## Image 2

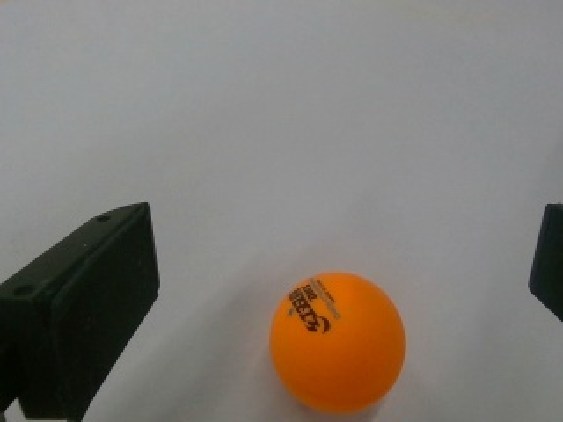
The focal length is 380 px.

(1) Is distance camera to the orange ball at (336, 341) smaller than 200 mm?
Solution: yes
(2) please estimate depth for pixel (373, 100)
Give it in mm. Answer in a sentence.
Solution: It's roughly 204 mm from the lens.
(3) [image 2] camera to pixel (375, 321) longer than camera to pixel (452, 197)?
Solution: no
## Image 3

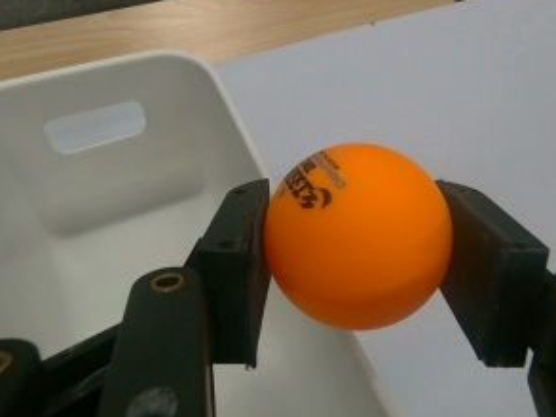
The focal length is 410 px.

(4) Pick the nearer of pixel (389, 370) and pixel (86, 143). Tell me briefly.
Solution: Going with pixel (389, 370).
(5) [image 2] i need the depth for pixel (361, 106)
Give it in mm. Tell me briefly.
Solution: About 200 mm.
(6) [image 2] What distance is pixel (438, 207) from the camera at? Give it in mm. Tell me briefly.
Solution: 170 mm.
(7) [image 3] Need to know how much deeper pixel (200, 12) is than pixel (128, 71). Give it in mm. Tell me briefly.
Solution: 196 mm farther.
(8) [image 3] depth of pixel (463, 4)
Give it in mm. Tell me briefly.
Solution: 369 mm, roughly.
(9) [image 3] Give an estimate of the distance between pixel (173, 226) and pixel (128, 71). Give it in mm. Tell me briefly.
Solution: Close to 96 mm.
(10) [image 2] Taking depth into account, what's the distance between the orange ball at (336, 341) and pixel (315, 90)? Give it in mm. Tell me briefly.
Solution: roughly 145 mm
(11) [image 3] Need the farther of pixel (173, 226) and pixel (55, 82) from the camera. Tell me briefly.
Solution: Probably pixel (173, 226).
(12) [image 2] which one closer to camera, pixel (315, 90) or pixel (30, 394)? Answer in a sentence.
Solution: Pixel (30, 394) is closer to the camera.
